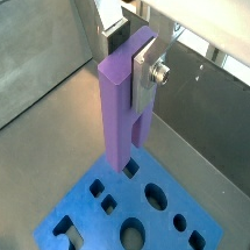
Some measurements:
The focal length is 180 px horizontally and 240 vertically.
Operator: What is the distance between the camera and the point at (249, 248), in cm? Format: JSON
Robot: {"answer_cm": 34.3}
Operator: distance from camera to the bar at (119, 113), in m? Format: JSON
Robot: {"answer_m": 0.139}
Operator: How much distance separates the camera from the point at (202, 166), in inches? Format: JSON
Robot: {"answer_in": 16.5}
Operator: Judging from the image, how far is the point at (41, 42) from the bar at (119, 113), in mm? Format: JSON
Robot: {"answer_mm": 463}
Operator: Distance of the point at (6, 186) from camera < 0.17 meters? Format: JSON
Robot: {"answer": false}
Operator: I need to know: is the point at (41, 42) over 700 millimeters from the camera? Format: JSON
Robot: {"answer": false}
